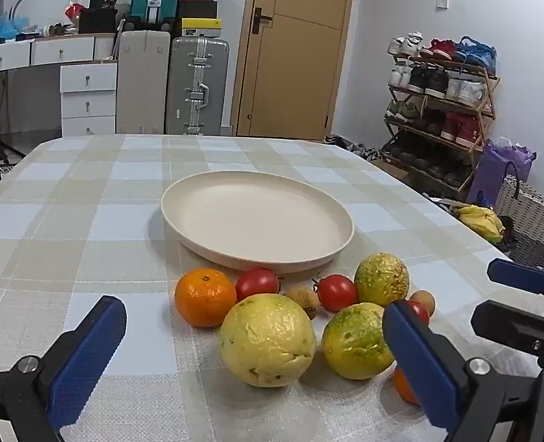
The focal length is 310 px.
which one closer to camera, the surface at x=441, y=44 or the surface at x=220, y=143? The surface at x=220, y=143.
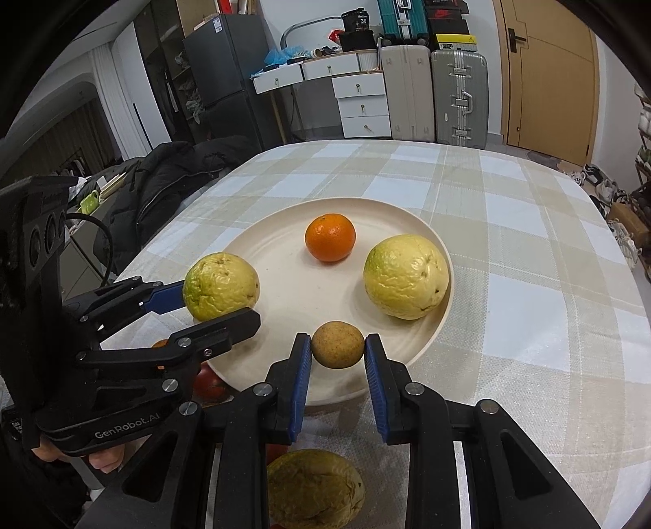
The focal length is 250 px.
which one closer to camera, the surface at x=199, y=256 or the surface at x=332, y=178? The surface at x=199, y=256.
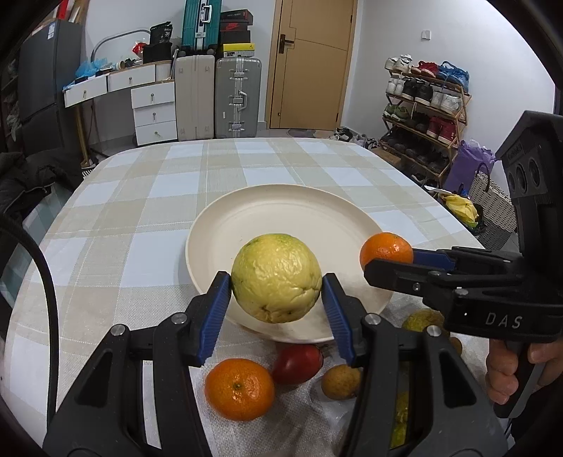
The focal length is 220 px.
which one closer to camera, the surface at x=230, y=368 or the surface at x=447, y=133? The surface at x=230, y=368.
